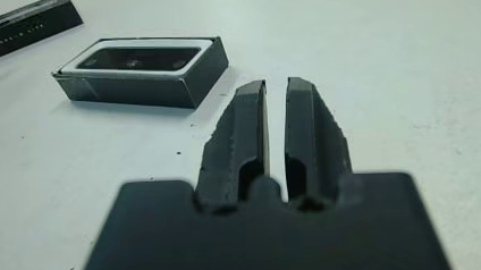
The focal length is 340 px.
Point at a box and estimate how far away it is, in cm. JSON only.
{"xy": [170, 72], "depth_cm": 19.5}
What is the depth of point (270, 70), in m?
0.217
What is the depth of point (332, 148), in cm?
8.2
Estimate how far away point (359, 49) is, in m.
0.215
